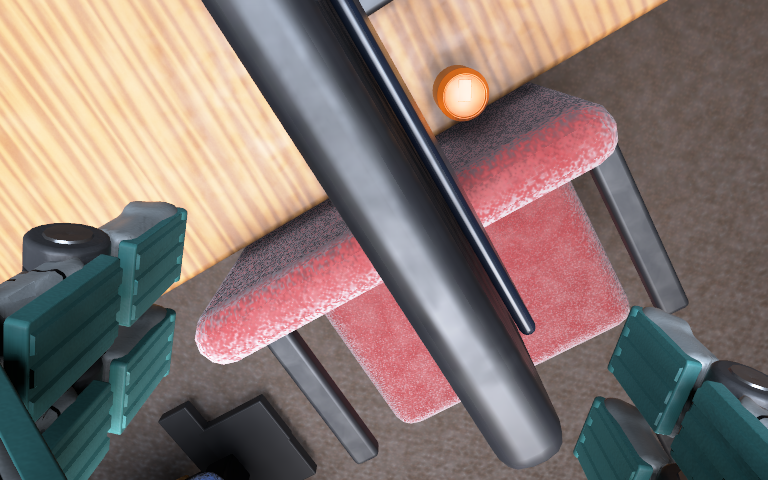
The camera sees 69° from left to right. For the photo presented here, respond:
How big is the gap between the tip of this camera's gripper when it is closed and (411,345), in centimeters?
98.6

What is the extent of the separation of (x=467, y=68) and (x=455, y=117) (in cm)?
5.5

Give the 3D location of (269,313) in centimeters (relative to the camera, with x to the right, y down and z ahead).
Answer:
(-12.4, 8.0, 61.1)

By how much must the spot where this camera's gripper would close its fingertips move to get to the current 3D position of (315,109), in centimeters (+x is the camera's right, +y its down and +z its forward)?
(-2.4, -6.7, 2.7)

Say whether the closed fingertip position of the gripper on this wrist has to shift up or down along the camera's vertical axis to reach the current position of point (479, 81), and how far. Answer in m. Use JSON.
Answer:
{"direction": "up", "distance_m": 0.204}

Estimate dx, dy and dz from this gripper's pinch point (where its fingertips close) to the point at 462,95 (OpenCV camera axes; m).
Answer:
(0.085, -0.189, 0.485)

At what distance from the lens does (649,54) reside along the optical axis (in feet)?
4.673

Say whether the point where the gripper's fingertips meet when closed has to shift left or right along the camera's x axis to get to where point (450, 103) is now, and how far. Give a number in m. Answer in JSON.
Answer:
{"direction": "right", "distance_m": 0.072}

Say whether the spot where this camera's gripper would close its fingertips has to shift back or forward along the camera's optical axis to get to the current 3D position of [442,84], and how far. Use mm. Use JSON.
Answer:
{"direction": "forward", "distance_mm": 489}

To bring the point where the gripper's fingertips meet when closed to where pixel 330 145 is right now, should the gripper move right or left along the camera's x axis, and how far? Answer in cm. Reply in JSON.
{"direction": "left", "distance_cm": 1.9}

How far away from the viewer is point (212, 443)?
5.639 feet

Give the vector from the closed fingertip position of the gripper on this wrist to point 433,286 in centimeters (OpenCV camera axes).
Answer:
(1.4, -1.1, 4.7)

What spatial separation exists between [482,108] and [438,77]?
0.078 metres

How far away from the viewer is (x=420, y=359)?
112.5 cm

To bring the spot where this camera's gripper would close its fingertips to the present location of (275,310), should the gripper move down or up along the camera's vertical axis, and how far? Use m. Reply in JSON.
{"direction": "down", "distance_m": 0.049}

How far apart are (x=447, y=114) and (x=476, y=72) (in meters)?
0.056

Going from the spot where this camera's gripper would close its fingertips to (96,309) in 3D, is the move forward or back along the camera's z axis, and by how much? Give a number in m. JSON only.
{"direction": "back", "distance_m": 0.045}

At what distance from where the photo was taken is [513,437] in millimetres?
215

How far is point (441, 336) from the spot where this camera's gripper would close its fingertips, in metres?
0.058

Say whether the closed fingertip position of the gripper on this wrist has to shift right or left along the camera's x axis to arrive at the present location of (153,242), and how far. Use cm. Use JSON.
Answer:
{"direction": "left", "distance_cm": 5.2}
